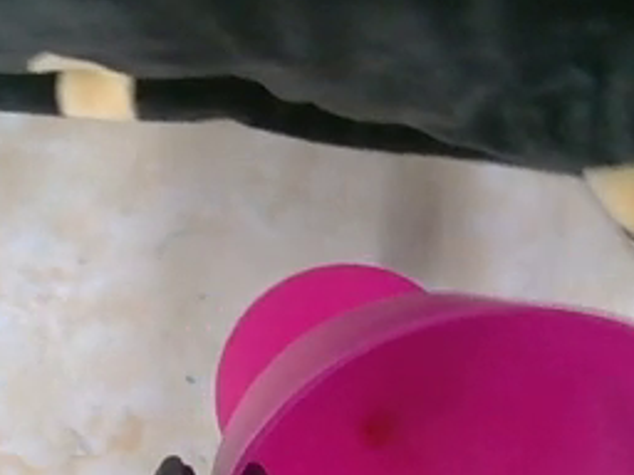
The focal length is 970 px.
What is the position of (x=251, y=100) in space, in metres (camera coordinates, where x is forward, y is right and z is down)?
(0.379, -0.026, -0.052)

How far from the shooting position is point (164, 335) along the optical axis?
1.335ft

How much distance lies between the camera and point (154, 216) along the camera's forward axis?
0.407 meters

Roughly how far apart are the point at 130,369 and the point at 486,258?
0.511 feet

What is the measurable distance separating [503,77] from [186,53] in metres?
0.091

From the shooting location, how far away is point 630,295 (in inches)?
14.66

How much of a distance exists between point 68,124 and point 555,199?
0.202 metres

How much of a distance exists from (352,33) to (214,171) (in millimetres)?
147

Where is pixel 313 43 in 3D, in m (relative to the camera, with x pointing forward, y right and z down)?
(0.272, -0.002, -0.052)

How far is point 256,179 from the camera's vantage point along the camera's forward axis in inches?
15.71

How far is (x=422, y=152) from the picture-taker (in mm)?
382

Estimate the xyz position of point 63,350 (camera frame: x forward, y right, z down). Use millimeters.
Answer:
(416, -111, 49)

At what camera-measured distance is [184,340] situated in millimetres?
406

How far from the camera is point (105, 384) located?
0.412m

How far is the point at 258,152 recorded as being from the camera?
399mm

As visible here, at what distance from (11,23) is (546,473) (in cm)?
20.1

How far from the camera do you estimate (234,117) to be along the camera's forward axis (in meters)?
0.387
